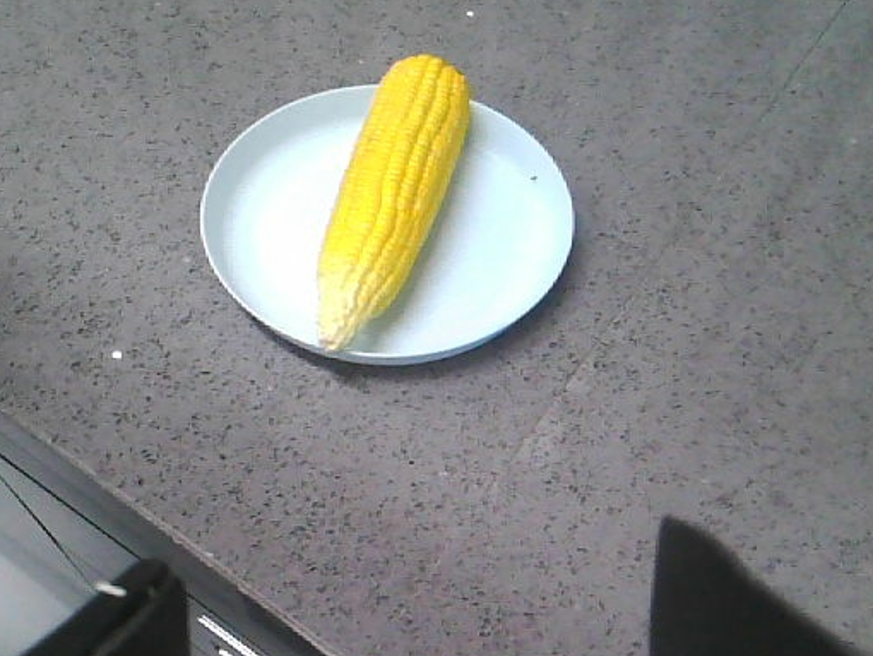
Horizontally, does moving the gripper right lead away from the plate at (495, 249)? Yes or no?
Answer: no
Looking through the camera, how would the plate at (495, 249) have to move, left/right, up/down and forward/back, to end up at the corn at (411, 136)? [cm]
Answer: left: 4.3, up: 5.0 and back: 2.3
